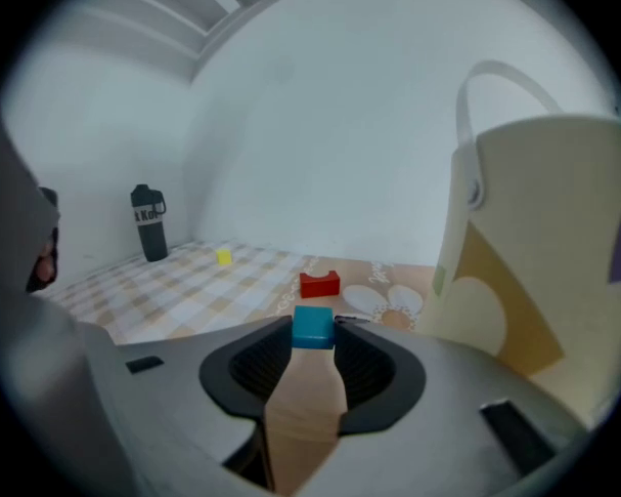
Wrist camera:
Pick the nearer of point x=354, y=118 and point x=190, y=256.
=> point x=354, y=118
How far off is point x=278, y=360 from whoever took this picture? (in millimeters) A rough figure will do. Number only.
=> 85
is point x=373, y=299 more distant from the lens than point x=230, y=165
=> no
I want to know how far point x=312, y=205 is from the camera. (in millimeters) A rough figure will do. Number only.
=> 375
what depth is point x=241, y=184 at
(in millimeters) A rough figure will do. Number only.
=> 415
